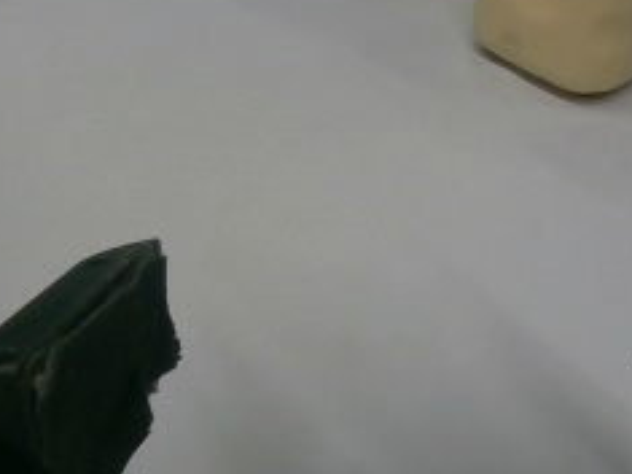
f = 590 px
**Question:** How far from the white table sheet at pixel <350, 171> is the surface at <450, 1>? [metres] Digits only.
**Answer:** 0.17

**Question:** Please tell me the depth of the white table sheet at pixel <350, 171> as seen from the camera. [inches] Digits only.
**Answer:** 9

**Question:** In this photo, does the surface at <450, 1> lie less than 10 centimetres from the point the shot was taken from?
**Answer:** no

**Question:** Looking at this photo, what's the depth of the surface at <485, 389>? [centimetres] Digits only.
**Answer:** 17

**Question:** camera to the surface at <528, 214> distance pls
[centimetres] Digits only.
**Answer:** 22

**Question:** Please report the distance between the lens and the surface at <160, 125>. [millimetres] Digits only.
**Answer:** 257

